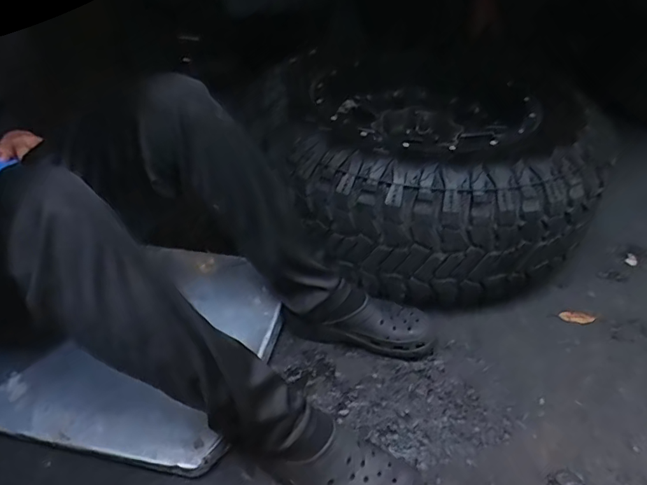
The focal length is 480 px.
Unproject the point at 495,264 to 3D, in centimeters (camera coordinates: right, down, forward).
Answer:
(28.6, 3.7, 79.5)

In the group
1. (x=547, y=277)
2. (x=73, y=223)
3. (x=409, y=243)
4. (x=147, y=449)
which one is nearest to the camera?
(x=73, y=223)

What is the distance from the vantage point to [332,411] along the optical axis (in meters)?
0.76

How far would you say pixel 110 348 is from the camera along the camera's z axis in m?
0.51

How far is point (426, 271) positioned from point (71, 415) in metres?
0.59

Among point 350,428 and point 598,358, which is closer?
point 350,428

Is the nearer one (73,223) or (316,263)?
(73,223)

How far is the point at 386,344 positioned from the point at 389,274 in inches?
4.70

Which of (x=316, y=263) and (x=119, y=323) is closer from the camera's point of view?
(x=119, y=323)

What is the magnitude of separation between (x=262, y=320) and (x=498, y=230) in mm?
422

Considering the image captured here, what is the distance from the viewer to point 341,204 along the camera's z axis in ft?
2.54

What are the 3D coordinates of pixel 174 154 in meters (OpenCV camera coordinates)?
(-0.207, -0.122, 0.663)

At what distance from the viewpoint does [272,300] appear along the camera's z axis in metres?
0.87

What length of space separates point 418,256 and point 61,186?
1.732ft

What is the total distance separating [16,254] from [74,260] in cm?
5.2

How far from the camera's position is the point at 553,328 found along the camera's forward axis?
0.87 meters

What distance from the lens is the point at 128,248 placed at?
0.50 m

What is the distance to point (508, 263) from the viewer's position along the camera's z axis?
2.632 ft

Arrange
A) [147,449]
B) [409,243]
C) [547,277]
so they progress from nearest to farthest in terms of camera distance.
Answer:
[147,449] → [409,243] → [547,277]

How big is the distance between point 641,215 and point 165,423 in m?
1.04

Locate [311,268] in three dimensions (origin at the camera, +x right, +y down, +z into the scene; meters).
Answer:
(-0.020, 0.043, 0.769)

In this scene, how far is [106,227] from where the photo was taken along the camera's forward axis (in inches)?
19.23

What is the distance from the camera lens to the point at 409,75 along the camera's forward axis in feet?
3.97
